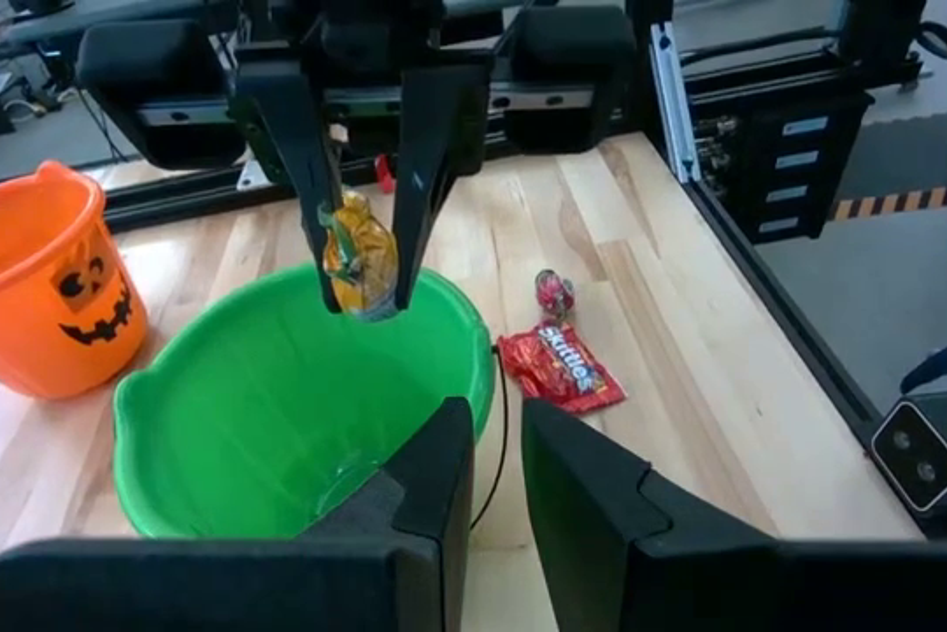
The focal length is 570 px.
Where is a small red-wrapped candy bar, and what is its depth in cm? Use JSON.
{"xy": [551, 362], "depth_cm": 38.3}
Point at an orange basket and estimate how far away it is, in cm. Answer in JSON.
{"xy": [6, 281], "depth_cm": 35.5}
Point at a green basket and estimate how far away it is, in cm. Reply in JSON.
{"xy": [286, 394], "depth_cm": 33.3}
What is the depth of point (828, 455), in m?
0.318
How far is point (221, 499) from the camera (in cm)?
28.2
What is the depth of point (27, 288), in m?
0.371
